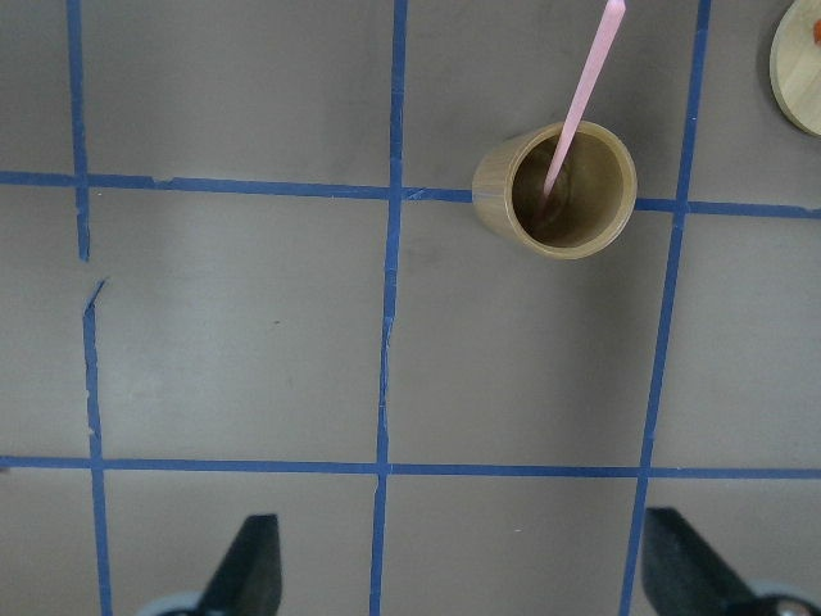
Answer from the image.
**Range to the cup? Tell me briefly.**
Looks like 0.422m.

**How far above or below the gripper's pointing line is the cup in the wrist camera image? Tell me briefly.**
Target offset 0.103m up.

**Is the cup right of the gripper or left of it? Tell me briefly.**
Right.

